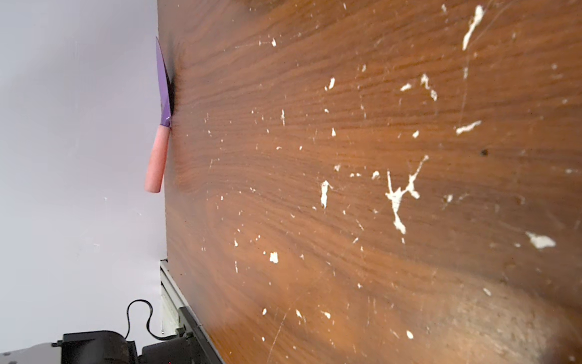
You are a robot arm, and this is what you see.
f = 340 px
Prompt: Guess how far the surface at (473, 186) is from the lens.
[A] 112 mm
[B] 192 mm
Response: [A] 112 mm

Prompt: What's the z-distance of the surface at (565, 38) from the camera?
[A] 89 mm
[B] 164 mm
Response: [A] 89 mm

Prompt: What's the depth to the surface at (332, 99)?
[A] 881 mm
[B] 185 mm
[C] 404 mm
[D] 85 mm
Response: [B] 185 mm

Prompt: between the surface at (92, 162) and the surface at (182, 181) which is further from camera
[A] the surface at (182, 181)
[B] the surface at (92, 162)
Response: [B] the surface at (92, 162)

